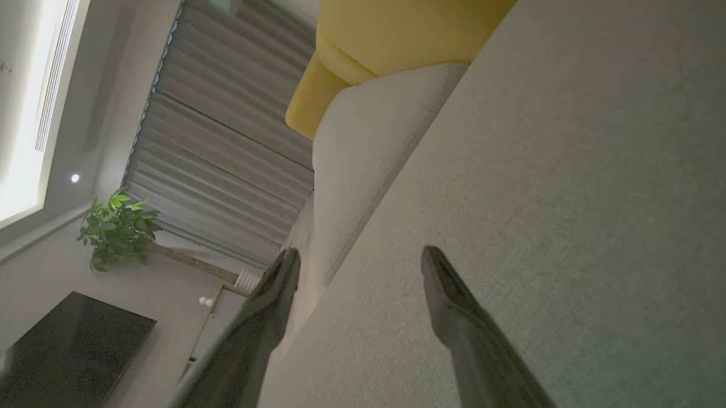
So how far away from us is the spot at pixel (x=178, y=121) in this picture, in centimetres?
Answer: Roughly 336.6 centimetres.
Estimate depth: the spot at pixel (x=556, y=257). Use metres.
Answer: Roughly 0.159 metres.
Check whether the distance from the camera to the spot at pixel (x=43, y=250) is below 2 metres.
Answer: No.
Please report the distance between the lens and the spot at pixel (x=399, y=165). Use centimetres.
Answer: Roughly 58.5 centimetres.
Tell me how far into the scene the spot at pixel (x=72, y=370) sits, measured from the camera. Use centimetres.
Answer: Roughly 181.7 centimetres.
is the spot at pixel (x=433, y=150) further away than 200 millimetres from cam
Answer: Yes.
